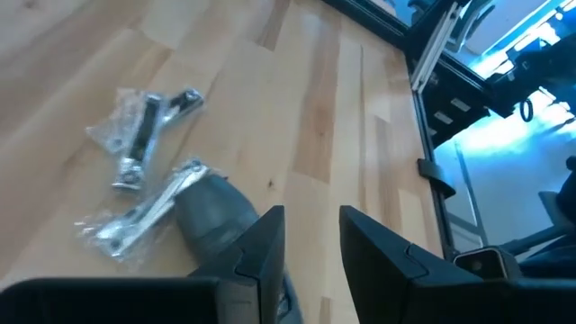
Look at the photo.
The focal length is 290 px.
Is the silver nail clipper at 119,234 on the left or right of the gripper as seen in the photo?
Answer: left
camera view, up or down, to get the fingers pointed at the silver nail clipper at 119,234
Answer: down
Along the gripper's forward direction, how far do the fingertips have left to the silver nail clipper at 119,234?
Answer: 5 cm
